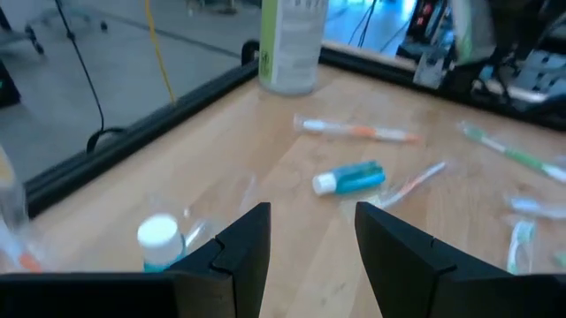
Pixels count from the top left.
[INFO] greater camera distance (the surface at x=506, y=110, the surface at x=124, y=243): the surface at x=506, y=110
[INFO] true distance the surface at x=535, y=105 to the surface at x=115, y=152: 0.687 metres
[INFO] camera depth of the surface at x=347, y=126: 0.455 metres
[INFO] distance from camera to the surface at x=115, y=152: 0.335 metres
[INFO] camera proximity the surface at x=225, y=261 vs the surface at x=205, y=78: the surface at x=225, y=261
